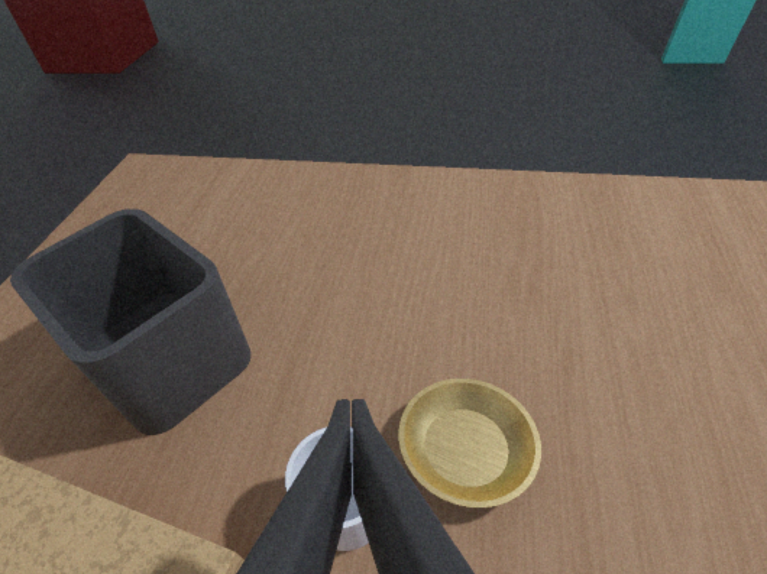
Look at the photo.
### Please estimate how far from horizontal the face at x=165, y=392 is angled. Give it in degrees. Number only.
90

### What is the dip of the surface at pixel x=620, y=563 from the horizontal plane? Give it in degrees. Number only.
0

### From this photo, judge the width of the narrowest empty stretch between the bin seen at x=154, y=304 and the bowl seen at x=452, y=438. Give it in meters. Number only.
0.115

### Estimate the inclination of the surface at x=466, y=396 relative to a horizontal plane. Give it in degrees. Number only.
44

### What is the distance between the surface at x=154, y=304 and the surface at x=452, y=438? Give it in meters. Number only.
0.247

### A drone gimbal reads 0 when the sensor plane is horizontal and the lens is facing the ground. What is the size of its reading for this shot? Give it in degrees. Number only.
44

